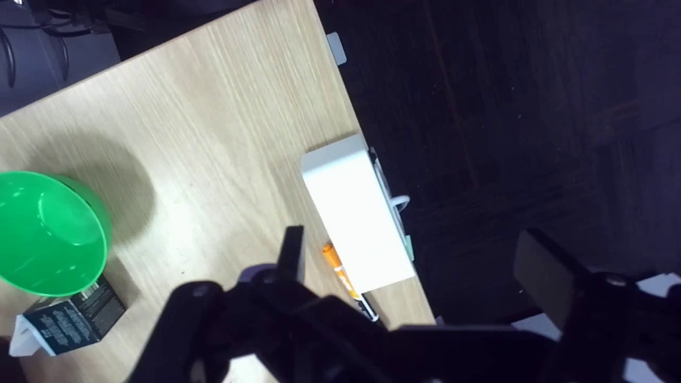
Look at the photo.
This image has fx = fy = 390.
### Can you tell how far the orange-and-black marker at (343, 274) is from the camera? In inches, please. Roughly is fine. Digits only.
20

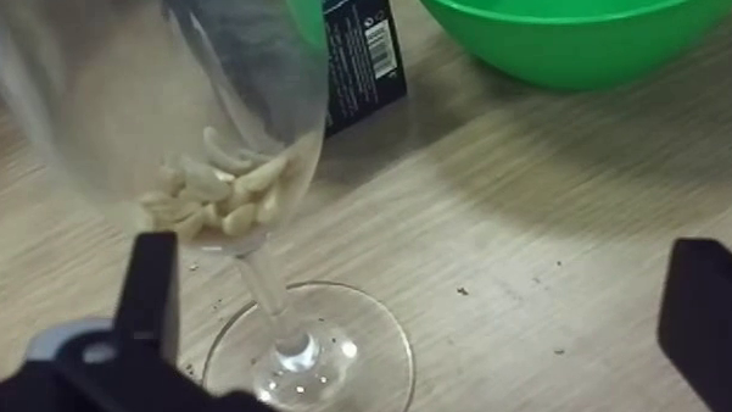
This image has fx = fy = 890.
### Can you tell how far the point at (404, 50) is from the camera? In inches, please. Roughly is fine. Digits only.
17

